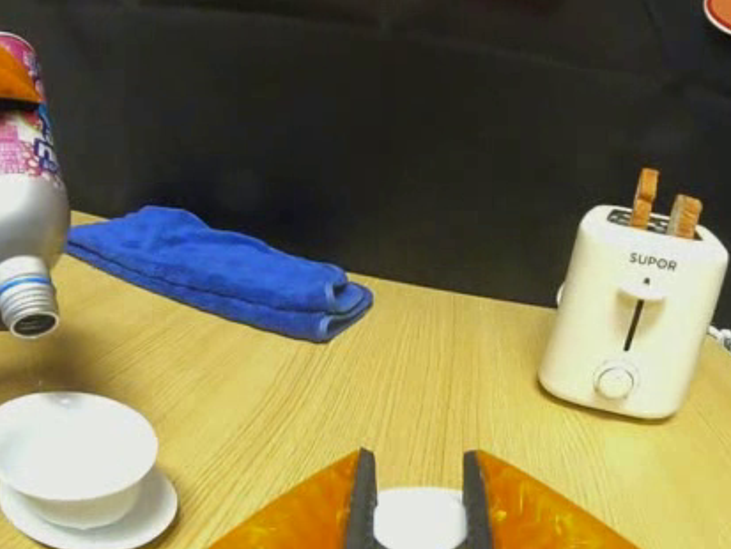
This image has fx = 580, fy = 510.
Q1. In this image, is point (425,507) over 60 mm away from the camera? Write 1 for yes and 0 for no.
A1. 1

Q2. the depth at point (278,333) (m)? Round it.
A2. 0.53 m

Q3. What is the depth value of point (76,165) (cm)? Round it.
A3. 74 cm

